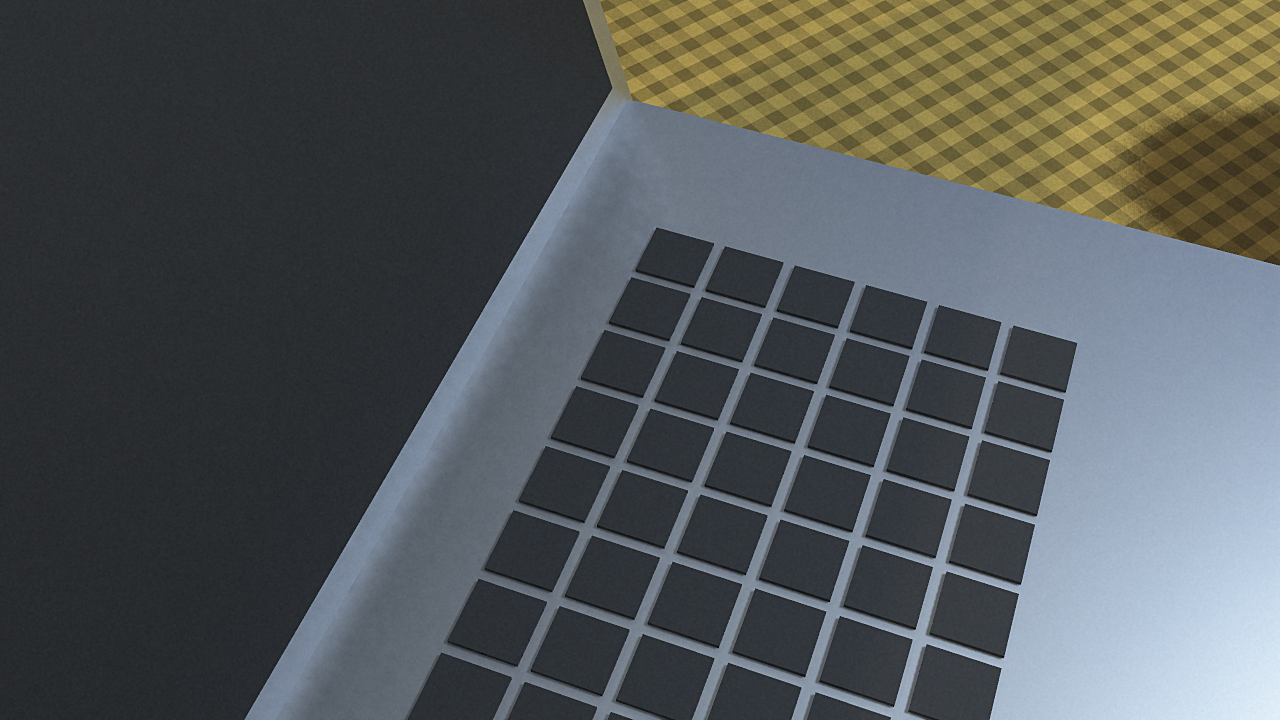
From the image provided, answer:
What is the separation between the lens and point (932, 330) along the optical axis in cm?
36.4

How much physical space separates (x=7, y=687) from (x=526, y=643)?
10.7 centimetres

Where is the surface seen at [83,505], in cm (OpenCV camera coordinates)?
(-9.4, 2.4, 24.6)

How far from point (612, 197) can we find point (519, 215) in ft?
0.116

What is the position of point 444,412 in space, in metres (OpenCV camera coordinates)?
(-0.046, 0.012, 0.345)

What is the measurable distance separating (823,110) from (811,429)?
129 mm

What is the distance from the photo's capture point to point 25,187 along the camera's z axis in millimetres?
230

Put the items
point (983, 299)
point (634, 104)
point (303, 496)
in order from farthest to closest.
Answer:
point (634, 104) > point (983, 299) > point (303, 496)

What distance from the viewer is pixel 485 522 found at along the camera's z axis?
1.075 feet

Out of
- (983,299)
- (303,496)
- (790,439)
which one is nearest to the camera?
(303,496)

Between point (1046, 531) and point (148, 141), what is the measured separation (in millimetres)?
207

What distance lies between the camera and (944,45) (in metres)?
0.456

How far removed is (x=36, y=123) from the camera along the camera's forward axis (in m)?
0.231

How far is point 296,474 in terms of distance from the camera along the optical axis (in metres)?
0.296

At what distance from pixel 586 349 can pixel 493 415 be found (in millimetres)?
30

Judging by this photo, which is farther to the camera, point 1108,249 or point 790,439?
point 1108,249

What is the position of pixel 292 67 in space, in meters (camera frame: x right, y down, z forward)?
(-0.068, -0.057, 0.285)

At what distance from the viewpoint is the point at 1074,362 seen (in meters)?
0.360

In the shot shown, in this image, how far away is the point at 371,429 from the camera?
318 millimetres

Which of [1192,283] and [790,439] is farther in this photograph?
[1192,283]

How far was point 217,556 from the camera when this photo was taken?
0.277 metres

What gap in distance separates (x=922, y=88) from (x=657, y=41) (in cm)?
8.3

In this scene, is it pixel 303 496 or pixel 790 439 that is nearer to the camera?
pixel 303 496
